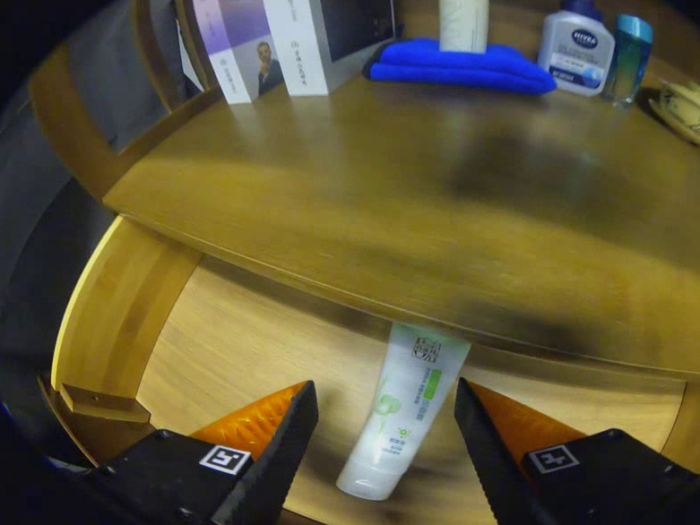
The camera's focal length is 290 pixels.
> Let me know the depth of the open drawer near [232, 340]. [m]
0.21 m.
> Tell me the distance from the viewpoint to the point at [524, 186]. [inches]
Roughly 4 in.
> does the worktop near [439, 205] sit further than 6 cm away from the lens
Yes.
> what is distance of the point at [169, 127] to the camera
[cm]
Somewhere near 20 cm.
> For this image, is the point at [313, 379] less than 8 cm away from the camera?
No.
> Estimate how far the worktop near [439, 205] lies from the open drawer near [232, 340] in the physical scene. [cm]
Approximately 19 cm.
